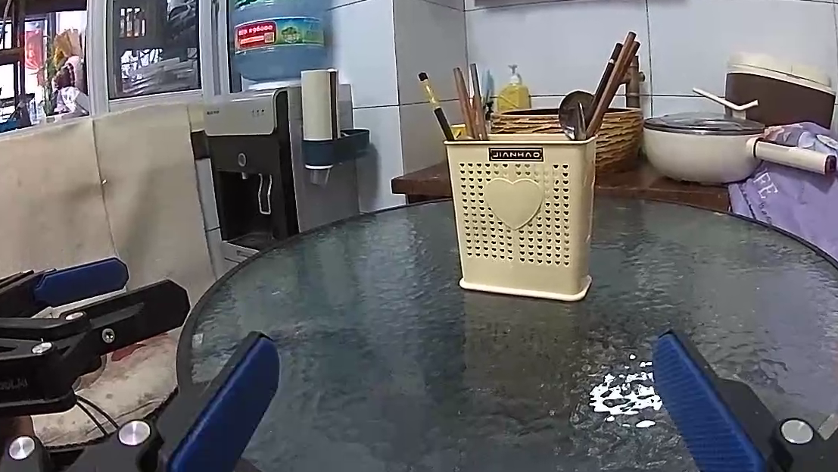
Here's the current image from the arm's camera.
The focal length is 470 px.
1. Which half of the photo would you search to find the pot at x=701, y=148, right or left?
right
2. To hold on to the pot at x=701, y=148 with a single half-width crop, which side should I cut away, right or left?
left
